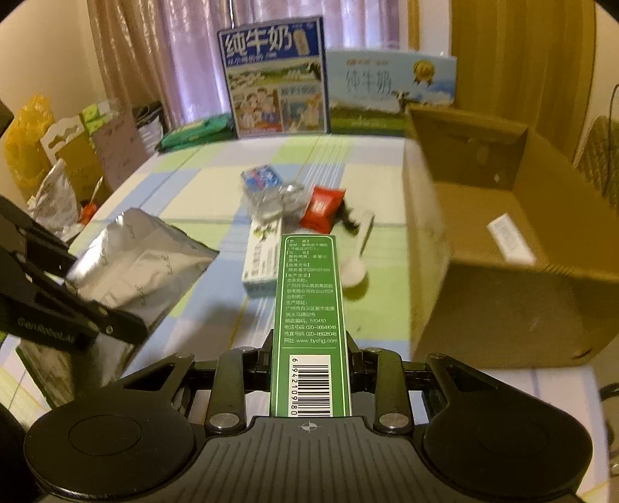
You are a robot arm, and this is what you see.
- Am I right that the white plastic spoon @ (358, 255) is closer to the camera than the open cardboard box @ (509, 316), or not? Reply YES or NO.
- NO
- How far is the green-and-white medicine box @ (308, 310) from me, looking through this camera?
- approx. 115 millimetres
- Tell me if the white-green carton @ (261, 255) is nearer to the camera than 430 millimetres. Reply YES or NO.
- YES
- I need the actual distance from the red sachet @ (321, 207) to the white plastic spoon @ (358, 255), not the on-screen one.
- approx. 84 millimetres
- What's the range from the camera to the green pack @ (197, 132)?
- approx. 616 millimetres
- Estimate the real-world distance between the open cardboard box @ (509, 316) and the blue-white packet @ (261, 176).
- approx. 379 millimetres
